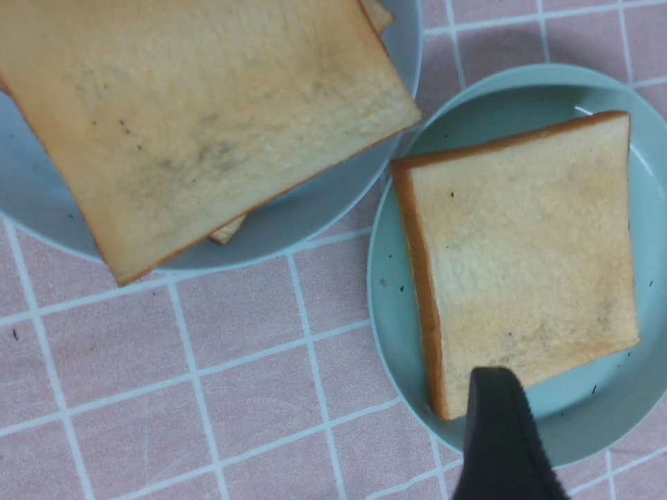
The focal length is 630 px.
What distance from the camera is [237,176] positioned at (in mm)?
202

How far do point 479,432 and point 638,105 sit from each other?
263 mm

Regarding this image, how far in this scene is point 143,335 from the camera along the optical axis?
0.247 m

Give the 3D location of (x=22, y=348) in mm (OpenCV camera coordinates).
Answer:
(-111, 35, 234)

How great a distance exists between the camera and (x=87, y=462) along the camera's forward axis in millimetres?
243

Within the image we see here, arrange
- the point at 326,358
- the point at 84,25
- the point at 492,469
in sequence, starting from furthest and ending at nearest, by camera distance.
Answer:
1. the point at 326,358
2. the point at 84,25
3. the point at 492,469

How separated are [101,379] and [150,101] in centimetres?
11.1

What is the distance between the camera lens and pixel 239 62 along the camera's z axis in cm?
20.2

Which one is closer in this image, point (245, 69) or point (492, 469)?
point (492, 469)

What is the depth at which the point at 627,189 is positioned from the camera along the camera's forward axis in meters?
0.290

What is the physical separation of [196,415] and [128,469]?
0.031 metres

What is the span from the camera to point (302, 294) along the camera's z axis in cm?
26.7

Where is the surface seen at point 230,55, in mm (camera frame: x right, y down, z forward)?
(-32, -61, 201)

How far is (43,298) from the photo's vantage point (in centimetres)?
23.6

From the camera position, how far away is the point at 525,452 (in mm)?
81

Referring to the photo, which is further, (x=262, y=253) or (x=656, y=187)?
(x=656, y=187)

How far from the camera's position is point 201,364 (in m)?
0.254

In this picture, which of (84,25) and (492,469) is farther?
(84,25)

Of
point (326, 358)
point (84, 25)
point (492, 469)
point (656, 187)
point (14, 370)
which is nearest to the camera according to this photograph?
point (492, 469)

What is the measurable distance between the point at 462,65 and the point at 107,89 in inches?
6.52

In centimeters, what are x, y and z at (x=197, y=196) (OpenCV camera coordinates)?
(-4.2, -1.6, 19.7)

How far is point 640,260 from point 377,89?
194 millimetres

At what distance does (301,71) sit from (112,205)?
0.073 meters
